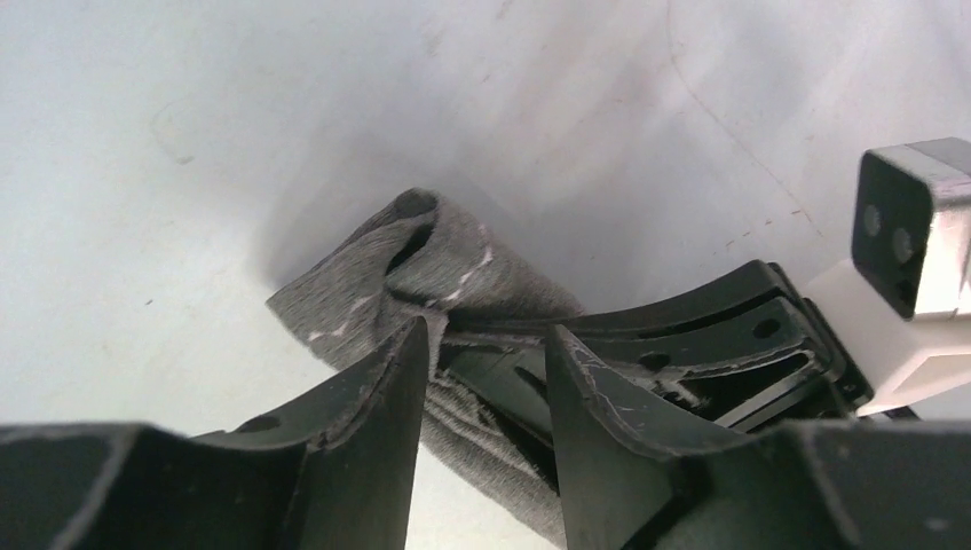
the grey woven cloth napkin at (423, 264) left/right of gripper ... left
